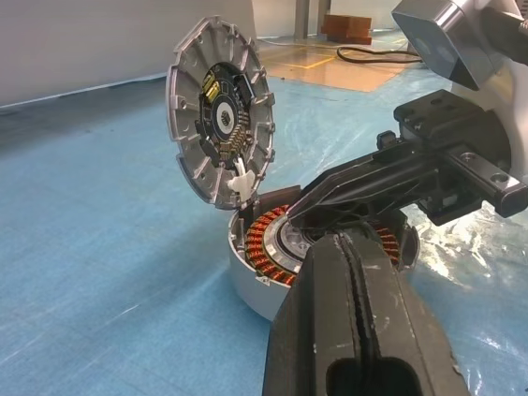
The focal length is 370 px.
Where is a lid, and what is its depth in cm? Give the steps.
Position in the image: (219, 96)
Edge pixels: (220, 20), (220, 208)
Size in the image = 208 - 20 = 188 px
Physical size ≈ 8.5 cm
Depth = focal length · physical size / size in the image = 370 · 8.5 / 188 = 16.7 cm
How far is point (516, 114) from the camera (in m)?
0.16
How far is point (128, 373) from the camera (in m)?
0.15
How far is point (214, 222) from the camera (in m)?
0.25
